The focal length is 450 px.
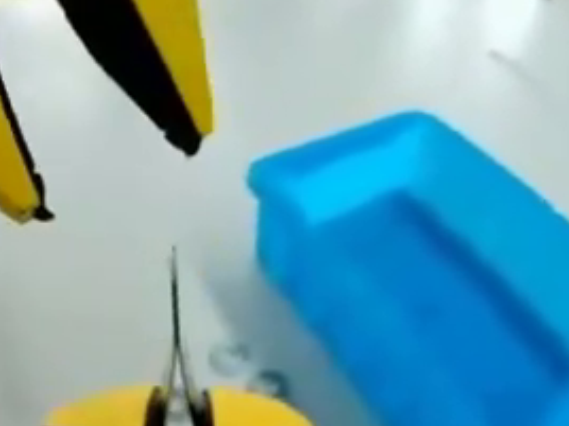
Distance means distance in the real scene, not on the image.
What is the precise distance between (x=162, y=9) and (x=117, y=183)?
20.1 centimetres

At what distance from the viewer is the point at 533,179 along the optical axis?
0.996 feet

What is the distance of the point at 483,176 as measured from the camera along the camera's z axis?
0.725ft

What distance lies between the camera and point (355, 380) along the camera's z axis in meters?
0.177

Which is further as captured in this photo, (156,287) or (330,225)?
(330,225)

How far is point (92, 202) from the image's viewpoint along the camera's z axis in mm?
242

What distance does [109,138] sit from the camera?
0.289 m

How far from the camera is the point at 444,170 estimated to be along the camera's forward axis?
0.241 metres

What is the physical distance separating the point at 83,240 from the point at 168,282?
0.179ft

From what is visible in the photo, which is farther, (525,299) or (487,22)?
(487,22)

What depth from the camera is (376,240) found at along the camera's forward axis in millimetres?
239

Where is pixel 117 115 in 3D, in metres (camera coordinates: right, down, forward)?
(-0.123, -0.072, 0.313)

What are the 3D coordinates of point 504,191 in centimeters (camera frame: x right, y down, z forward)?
(11.4, -0.8, 21.2)

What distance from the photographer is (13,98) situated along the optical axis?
32.1 centimetres

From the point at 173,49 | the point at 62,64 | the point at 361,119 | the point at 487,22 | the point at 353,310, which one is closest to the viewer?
the point at 173,49

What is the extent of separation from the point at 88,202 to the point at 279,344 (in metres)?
0.137

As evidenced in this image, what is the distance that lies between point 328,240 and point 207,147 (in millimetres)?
152
